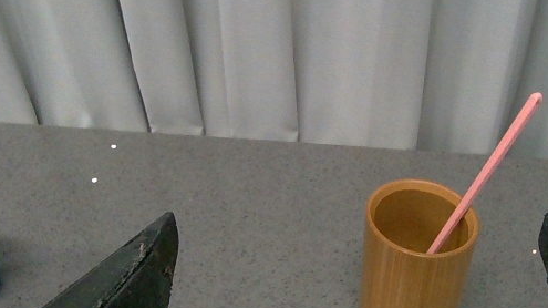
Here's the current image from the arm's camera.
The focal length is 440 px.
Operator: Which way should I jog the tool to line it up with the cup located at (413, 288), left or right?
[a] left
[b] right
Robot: b
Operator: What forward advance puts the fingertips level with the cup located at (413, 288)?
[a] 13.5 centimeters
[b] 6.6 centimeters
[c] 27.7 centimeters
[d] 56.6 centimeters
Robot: a
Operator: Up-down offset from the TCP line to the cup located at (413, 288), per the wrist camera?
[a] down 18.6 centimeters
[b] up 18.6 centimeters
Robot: a
